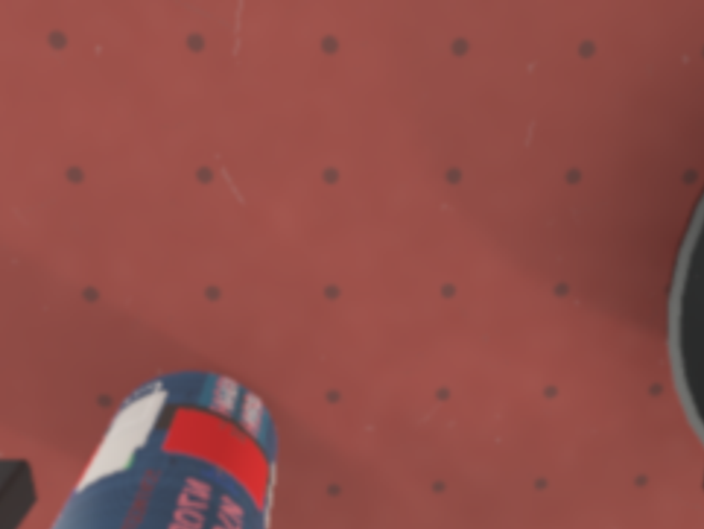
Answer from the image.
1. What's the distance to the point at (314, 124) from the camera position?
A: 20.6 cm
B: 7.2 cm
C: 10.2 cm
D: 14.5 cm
A
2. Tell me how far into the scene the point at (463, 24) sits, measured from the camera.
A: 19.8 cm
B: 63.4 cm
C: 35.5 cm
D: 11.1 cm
A
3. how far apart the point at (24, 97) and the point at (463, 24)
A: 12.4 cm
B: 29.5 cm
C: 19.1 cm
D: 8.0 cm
A
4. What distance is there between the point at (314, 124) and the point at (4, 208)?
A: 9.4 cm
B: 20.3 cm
A
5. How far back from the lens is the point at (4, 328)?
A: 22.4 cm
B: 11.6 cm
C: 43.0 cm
A
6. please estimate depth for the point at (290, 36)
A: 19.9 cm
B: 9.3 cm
A
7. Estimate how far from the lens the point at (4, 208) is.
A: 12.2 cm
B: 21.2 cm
B
